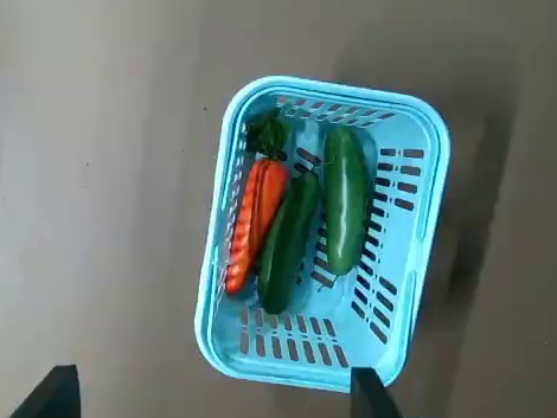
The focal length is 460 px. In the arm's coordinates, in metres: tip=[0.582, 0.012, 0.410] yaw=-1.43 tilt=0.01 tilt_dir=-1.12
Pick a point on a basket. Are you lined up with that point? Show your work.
Basket: pixel (322, 230)
Spot straight below the gripper: (234, 222)
Error right in the picture ≈ 0.106 m
Error up in the picture ≈ -0.017 m
Picture right, in the arm's axes = (cos(yaw), sin(yaw)) = (cos(-1.43), sin(-1.43)) = (0.140, -0.990)
Picture up, in the arm's axes = (-sin(yaw), cos(yaw)) = (0.990, 0.140)
Move = error right × picture right + error up × picture up = 0.106 × (0.140, -0.990) + (-0.017) × (0.990, 0.140) = (-0.002, -0.107) m
Goal = tip + move = (0.582, 0.012) + (-0.002, -0.107) = (0.580, -0.095) m
Length of the move = √((-0.002)² + (-0.107)²) = 0.107 m
Lined up (within 0.02 m)? 0.107 ≥ 0.02, so no
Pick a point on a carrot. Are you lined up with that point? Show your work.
Carrot: pixel (251, 220)
Spot straight below the gripper: (234, 222)
Error right in the picture ≈ 0.018 m
Error up in the picture ≈ 0.001 m
Picture right, in the arm's axes = (cos(yaw), sin(yaw)) = (cos(-1.43), sin(-1.43)) = (0.140, -0.990)
Picture up, in the arm's axes = (-sin(yaw), cos(yaw)) = (0.990, 0.140)
Move = error right × picture right + error up × picture up = 0.018 × (0.140, -0.990) + 0.001 × (0.990, 0.140) = (0.004, -0.018) m
Goal = tip + move = (0.582, 0.012) + (0.004, -0.018) = (0.586, -0.006) m
Length of the move = √(0.004² + (-0.018)²) = 0.018 m
Lined up (within 0.02 m)? 0.018 < 0.02, so yes
